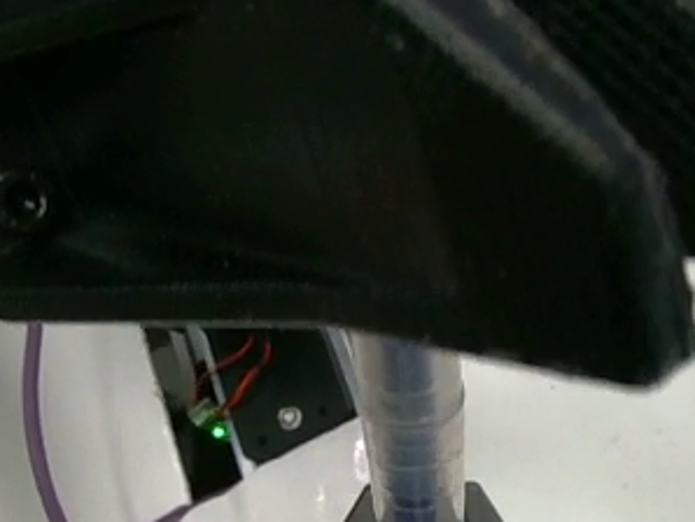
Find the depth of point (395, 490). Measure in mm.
96mm
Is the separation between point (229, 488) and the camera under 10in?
No
